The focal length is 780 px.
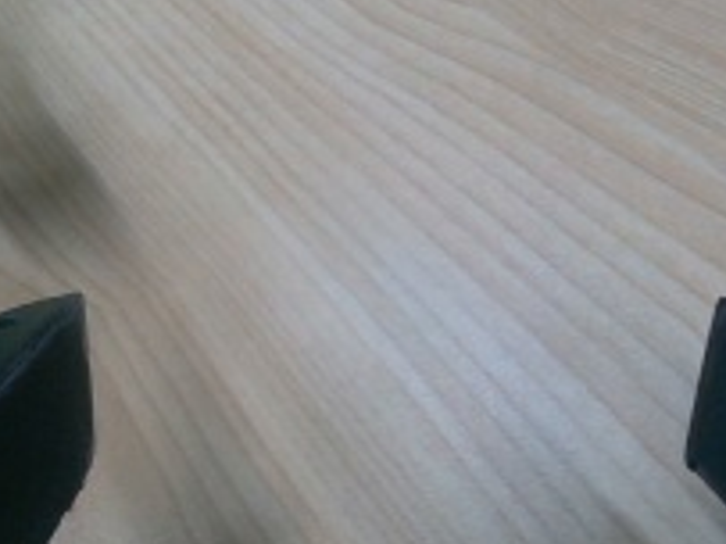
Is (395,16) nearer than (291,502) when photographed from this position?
No

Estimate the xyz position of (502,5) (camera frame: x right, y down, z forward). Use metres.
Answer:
(0.034, -0.066, 0.198)

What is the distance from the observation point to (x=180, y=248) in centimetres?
15.4

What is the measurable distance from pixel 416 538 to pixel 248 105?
0.108m

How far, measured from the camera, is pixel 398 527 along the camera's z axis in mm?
116

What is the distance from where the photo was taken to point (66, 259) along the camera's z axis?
154mm

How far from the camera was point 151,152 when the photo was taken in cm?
17.2

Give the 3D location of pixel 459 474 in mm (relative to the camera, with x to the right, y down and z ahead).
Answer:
(15, 32, 121)

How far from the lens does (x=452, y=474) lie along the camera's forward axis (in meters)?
0.121

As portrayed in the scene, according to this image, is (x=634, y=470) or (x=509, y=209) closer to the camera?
(x=634, y=470)

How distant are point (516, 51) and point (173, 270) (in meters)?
0.096

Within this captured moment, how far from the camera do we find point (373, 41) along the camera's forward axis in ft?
0.633

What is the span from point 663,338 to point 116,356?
9.6 centimetres

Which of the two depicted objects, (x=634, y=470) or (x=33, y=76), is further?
(x=33, y=76)

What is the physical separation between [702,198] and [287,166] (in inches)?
3.25

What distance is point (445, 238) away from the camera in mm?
152

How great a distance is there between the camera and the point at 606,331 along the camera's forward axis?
13.6 centimetres

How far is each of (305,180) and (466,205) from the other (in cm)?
3.4

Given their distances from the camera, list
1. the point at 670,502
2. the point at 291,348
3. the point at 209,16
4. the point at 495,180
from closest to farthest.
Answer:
the point at 670,502
the point at 291,348
the point at 495,180
the point at 209,16

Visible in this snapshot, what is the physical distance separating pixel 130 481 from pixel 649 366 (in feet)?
0.287

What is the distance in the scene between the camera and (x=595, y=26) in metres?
0.191

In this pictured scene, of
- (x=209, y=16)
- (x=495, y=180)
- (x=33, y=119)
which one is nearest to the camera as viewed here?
(x=495, y=180)

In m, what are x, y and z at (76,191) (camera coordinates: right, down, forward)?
(-0.062, -0.017, 0.166)
